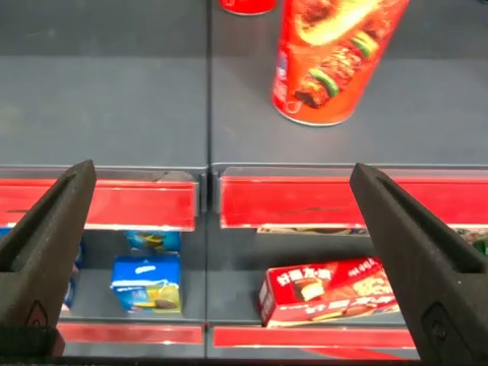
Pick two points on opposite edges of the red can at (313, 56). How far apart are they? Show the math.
Actual size ≈ 6.6 cm
Edge pixels: (278, 52), (377, 64)
Size in the image = sqrt((377 - 278)^2 + (64 - 52)^2) = 100 px
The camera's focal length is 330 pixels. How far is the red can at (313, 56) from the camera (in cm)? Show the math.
Distance = focal length * actual size / size in the image = 330 * 6.6 / 100 = 21.8 cm
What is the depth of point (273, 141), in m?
0.248
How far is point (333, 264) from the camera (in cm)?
50.9
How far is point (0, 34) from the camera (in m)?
0.357
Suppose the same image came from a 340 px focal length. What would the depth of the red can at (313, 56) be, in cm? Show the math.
Distance = focal length * actual size / size in the image = 340 * 6.6 / 100 = 22.4 cm
